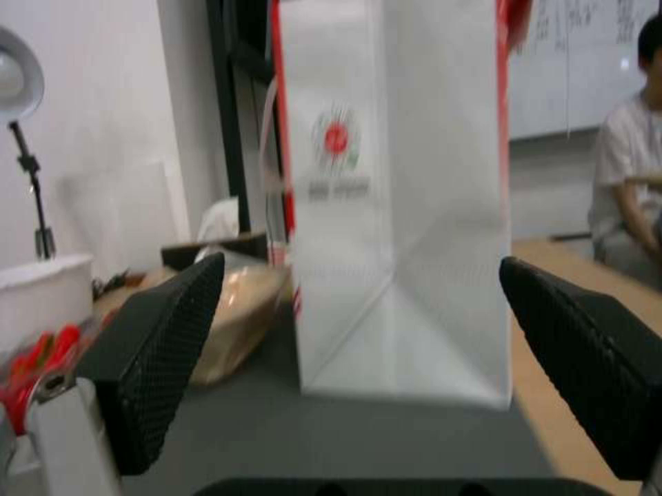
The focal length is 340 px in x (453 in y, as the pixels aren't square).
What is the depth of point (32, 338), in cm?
56.8
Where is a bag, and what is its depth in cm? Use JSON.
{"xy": [392, 85], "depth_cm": 29.0}
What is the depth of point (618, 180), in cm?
152.3
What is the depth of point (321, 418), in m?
0.316
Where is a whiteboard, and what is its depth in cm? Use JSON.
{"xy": [573, 69], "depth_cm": 225.8}
